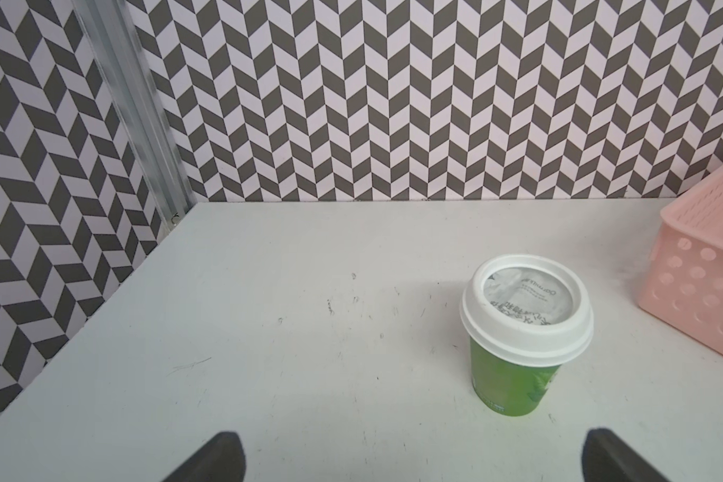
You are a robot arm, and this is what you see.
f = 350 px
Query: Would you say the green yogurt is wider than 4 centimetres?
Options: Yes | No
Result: Yes
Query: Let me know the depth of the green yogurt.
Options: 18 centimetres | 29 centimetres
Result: 18 centimetres
